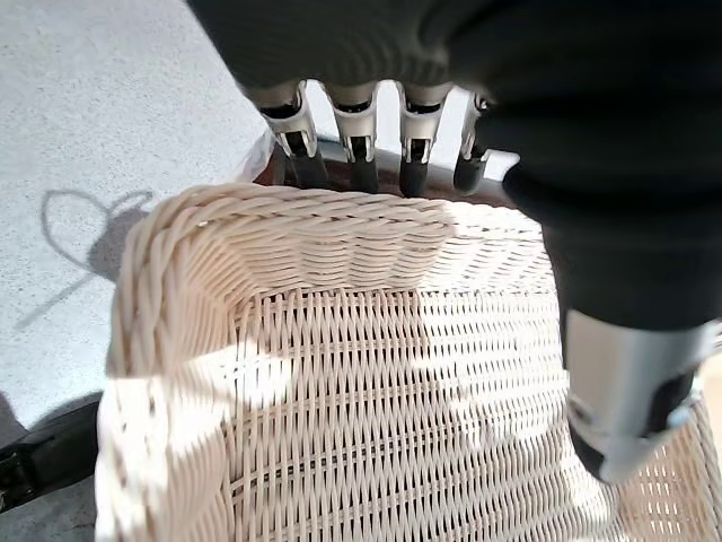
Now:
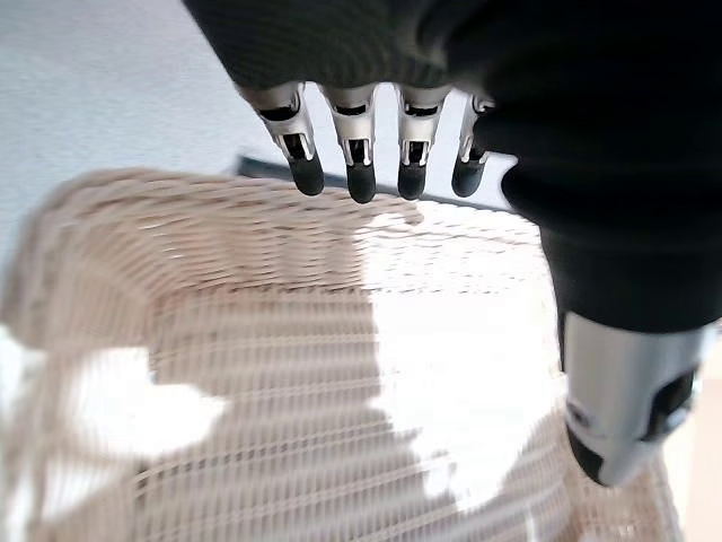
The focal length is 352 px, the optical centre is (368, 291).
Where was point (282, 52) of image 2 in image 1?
on the gripper
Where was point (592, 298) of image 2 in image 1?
on the gripper
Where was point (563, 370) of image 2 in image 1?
on the gripper
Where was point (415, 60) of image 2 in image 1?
on the gripper
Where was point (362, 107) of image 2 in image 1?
on the gripper
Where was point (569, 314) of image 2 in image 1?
on the gripper
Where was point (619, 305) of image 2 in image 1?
on the gripper
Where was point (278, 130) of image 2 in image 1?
on the gripper
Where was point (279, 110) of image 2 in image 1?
on the gripper
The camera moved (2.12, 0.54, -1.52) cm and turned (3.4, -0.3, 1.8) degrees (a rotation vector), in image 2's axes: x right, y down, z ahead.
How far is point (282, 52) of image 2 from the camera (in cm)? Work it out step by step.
Same point in image 1: it moves with the camera, so can't triangulate
Depth ≈ 6.5 cm
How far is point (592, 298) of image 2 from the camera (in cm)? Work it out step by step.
Same point in image 1: it moves with the camera, so can't triangulate
Depth ≈ 6.2 cm
